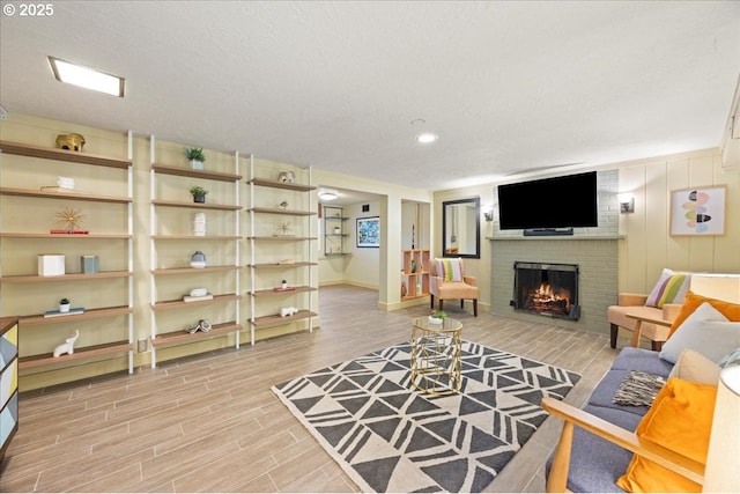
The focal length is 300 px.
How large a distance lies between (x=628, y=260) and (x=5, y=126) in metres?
6.80

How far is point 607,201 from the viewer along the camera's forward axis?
4.18 m

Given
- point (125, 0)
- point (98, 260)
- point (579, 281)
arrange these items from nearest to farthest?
point (125, 0), point (98, 260), point (579, 281)

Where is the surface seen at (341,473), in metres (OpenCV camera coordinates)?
(-0.16, 1.26, 1.67)

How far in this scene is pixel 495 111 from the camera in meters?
2.47

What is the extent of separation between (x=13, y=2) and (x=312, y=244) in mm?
3306

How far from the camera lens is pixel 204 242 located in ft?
11.6

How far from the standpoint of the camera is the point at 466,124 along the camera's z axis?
8.96 feet

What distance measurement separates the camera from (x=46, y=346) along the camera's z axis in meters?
2.67

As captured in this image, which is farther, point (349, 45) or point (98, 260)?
point (98, 260)

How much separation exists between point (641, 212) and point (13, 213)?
673 centimetres

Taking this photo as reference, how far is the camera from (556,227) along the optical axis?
4465 millimetres

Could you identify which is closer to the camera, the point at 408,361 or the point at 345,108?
the point at 345,108

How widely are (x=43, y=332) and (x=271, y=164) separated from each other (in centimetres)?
281

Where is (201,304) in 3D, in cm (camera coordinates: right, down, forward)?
(-191, 66, 339)

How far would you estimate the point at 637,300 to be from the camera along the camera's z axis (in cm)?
370

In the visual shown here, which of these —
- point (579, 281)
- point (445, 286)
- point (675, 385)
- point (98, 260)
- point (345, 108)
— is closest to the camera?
point (675, 385)

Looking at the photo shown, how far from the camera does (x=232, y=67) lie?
186cm

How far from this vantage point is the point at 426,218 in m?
6.66

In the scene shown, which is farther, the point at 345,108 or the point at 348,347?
the point at 348,347

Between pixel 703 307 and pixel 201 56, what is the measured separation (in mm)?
3505

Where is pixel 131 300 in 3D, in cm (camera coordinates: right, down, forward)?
(-234, 52, 293)

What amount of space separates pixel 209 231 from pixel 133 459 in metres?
2.37
